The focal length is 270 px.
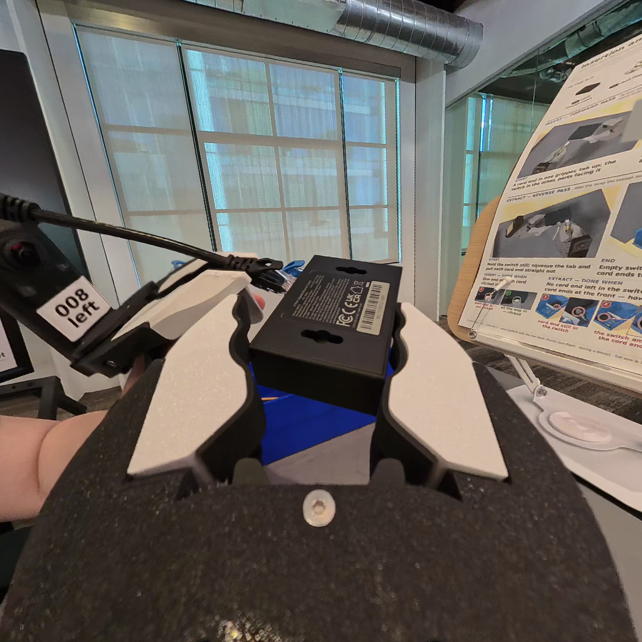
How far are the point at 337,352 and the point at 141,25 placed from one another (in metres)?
3.39

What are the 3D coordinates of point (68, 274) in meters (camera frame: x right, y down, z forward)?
(-0.178, -0.033, 0.190)

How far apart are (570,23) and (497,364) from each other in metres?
2.51

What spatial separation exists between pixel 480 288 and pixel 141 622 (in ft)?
1.57

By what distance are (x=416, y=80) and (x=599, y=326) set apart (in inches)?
157.43

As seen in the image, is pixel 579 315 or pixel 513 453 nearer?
pixel 513 453

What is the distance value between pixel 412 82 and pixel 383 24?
45.14 inches

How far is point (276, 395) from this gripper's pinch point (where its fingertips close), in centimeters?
43.1

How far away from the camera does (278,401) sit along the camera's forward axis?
13.72 inches

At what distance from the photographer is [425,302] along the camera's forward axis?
357.1cm

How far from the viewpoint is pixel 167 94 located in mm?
2328

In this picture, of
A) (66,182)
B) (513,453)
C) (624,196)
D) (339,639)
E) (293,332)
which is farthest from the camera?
(66,182)

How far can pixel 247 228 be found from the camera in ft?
9.20

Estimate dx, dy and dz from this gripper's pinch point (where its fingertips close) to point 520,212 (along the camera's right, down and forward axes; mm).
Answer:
(285, -144, 241)

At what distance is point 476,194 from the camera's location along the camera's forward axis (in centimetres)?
388.8

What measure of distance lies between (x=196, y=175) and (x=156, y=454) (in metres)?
3.07

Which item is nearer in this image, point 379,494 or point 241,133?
point 379,494

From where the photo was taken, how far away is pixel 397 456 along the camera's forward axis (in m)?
0.07

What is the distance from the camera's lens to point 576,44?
2.53 m

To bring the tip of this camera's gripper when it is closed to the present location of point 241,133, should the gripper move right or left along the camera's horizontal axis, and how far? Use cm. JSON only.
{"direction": "left", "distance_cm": 77.1}

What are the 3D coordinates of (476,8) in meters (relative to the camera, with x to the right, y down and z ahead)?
(1.434, -2.887, 2.486)

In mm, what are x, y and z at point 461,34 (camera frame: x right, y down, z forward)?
(1249, -2546, 2392)

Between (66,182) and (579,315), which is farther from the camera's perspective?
(66,182)

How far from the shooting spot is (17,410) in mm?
2030

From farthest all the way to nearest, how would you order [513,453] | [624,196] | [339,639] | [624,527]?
[624,196] → [624,527] → [513,453] → [339,639]

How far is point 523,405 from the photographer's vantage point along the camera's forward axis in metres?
0.45

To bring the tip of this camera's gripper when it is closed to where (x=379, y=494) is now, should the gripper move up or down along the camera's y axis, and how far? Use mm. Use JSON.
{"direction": "down", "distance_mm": 43}
